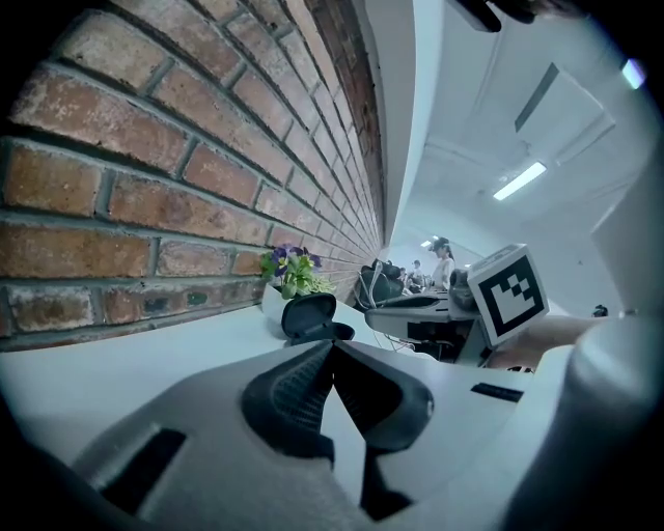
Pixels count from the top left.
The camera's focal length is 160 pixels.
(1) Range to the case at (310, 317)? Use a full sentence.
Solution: The depth of the case at (310, 317) is 296 millimeters.
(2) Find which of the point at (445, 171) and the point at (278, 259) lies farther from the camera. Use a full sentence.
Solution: In this photo, of the point at (445, 171) and the point at (278, 259), the more distant one is the point at (445, 171).
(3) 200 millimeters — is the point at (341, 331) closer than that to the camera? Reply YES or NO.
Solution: NO.
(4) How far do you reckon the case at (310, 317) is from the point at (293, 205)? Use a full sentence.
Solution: The distance from the case at (310, 317) to the point at (293, 205) is 231 millimeters.
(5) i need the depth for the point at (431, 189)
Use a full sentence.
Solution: Relative to the camera, the point at (431, 189) sits at a depth of 2876 millimeters.
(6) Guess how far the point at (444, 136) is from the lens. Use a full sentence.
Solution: The point at (444, 136) has a depth from the camera of 1631 millimeters.
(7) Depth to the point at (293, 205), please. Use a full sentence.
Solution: The range from the camera to the point at (293, 205) is 311 millimeters.
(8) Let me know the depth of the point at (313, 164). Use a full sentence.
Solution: The point at (313, 164) appears at a camera distance of 307 millimeters.
